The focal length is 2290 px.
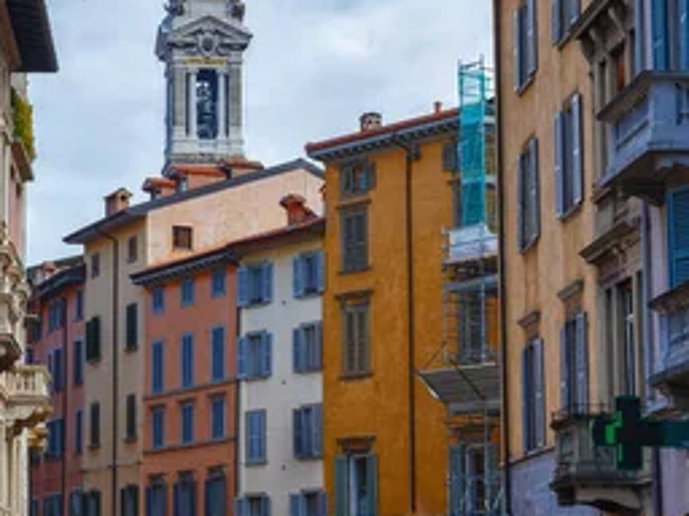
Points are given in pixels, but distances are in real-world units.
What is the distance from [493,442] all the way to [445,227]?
7.85m

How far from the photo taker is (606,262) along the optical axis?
34.6 metres

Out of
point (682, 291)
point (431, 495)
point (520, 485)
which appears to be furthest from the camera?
point (431, 495)

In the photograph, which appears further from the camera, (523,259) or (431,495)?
(431,495)

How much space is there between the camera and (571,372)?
3701 cm

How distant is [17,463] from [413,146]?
1692 centimetres

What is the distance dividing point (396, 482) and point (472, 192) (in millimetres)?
12420

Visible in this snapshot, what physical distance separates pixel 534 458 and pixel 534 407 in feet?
3.36

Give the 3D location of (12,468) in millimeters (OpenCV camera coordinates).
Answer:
(-9755, 6212, 66949)

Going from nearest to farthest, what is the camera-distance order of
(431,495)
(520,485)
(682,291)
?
1. (682,291)
2. (520,485)
3. (431,495)

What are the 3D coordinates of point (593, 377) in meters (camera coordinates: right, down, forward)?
(3.80, 1.83, 35.45)

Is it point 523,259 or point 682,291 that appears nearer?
point 682,291

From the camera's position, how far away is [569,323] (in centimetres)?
3732

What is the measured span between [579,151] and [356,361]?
42083 mm

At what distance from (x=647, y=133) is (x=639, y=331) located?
431 centimetres

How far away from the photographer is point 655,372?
30.2 m

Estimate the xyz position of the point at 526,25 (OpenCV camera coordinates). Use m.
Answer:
(3.26, -4.19, 41.55)

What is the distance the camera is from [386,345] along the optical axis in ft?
252

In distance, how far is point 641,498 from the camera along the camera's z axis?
1305 inches

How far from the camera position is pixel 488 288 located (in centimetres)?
6994

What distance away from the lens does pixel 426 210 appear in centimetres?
7490

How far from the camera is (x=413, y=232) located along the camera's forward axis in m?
75.2
